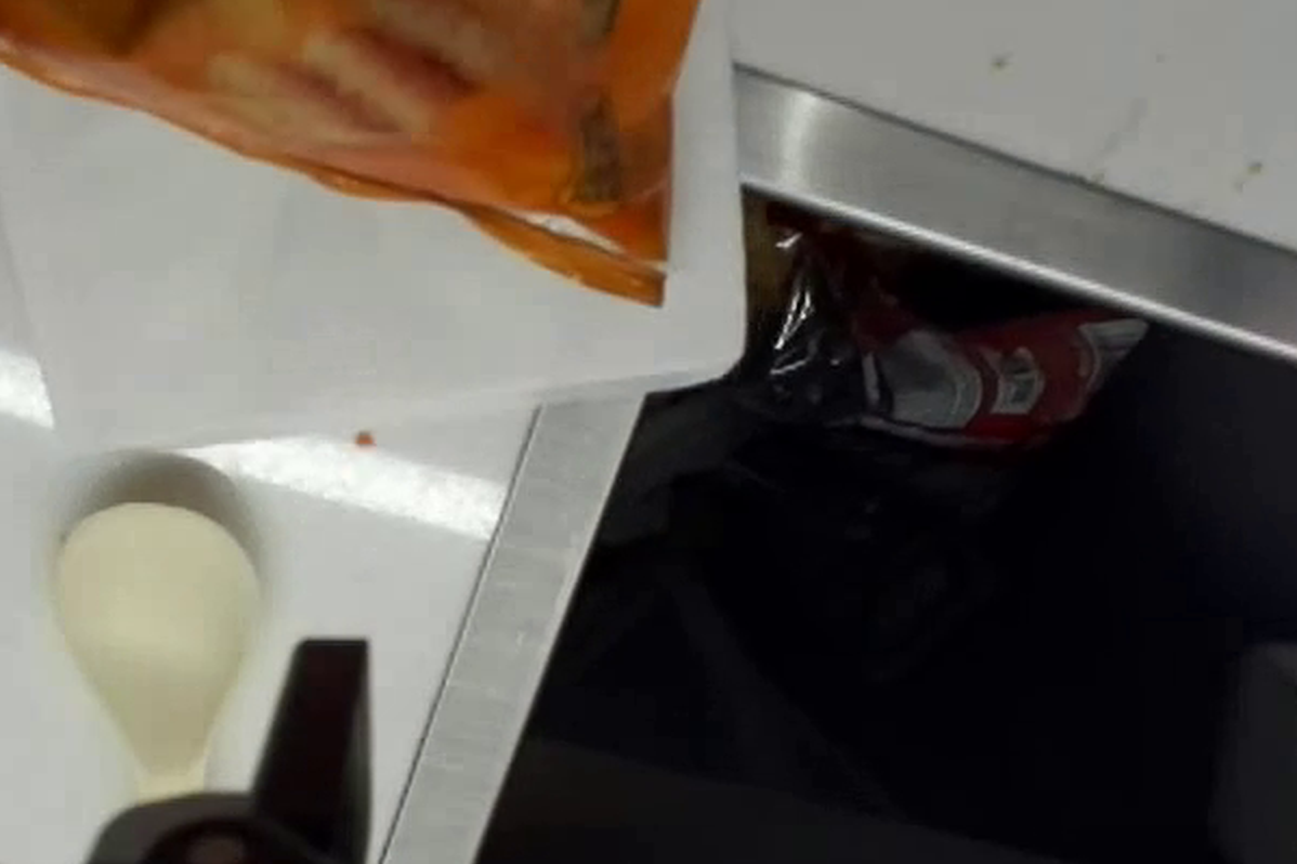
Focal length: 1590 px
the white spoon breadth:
1.4 inches
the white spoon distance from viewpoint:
11.6 inches
